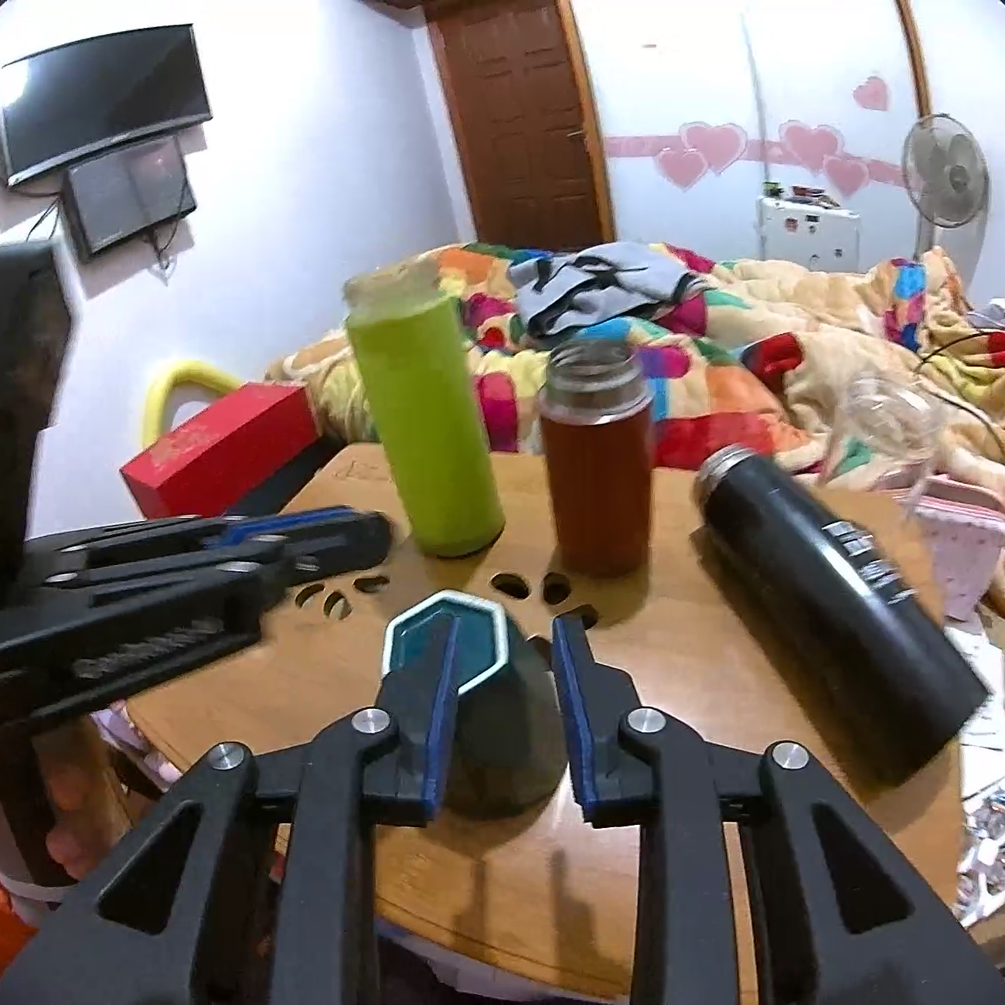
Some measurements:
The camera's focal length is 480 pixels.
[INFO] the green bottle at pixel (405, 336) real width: 6 cm
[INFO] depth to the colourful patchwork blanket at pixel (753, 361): 56 cm
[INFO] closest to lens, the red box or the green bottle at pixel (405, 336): the green bottle
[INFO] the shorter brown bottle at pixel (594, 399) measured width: 5 cm
